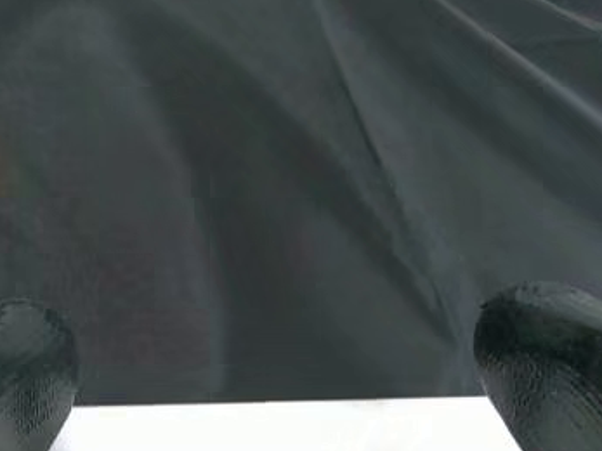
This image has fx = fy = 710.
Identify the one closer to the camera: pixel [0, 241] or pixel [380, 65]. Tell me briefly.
Going with pixel [0, 241].
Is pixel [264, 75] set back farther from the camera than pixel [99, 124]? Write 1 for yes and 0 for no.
1
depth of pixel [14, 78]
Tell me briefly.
0.211 m.
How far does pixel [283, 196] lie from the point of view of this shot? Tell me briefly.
Its depth is about 0.224 m.
